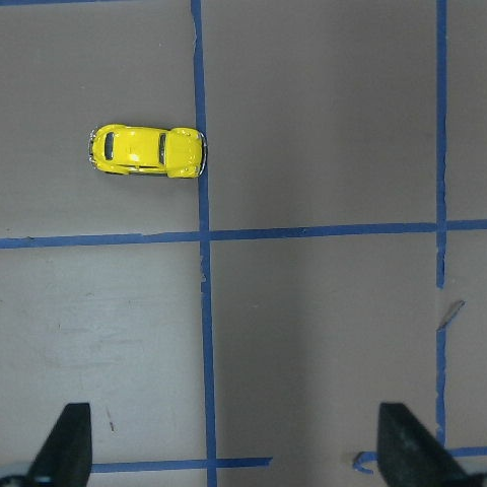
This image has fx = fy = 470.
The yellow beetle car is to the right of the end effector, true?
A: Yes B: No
B: No
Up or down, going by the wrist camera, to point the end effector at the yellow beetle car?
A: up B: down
A: up
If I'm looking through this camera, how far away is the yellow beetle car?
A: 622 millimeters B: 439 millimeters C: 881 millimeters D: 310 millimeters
B: 439 millimeters
